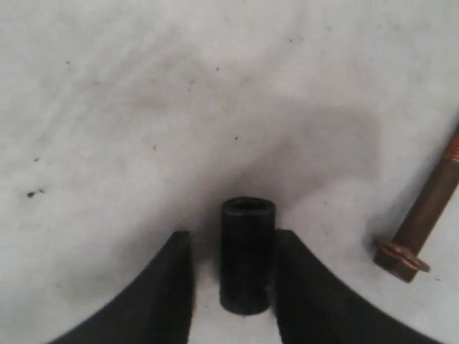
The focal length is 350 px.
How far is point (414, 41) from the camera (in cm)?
12.5
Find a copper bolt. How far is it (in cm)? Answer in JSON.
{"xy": [422, 218], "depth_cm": 13.3}
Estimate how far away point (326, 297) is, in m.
0.076
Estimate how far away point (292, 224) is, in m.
0.127
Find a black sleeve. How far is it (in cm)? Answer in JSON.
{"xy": [245, 258], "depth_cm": 10.8}
